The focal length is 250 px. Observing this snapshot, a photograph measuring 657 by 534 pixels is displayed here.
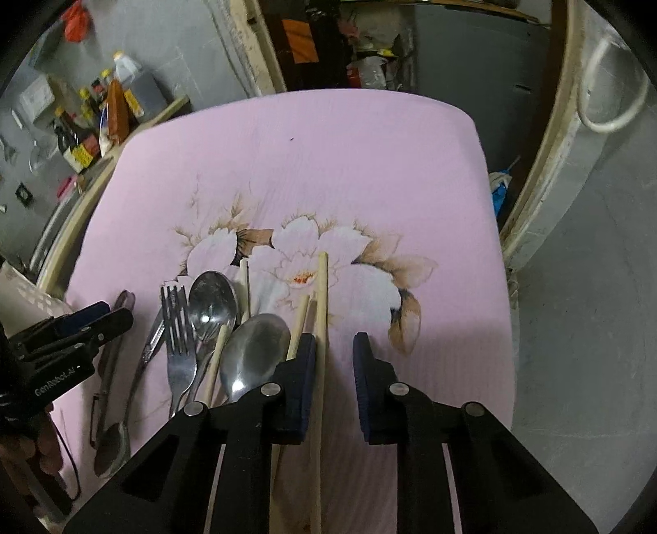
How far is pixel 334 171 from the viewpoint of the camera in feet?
0.595

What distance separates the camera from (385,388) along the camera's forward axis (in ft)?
0.256

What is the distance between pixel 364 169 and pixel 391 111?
89 millimetres

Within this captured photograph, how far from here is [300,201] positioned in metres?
0.177

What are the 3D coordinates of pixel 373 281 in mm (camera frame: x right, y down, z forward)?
(23, 3, 136)

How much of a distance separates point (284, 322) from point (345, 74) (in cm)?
140.1

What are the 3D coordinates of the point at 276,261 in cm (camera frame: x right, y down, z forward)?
(-3.4, -1.0, 15.7)

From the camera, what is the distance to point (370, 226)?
15.4 centimetres

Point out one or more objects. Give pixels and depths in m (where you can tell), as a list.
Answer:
- fork [178,328]: 0.139 m
- dark spoon [111,443]
- grey concrete floor [575,328]

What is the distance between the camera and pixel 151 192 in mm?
229

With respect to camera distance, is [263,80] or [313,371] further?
[263,80]

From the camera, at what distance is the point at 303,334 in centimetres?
12.4

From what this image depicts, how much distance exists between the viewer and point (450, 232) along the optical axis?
5.44 inches

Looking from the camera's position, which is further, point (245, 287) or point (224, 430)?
point (245, 287)

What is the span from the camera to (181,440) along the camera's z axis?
0.050 metres

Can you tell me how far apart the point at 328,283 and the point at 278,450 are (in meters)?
0.095

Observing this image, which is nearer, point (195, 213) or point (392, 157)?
point (392, 157)

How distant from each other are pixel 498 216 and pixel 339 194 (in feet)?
2.895
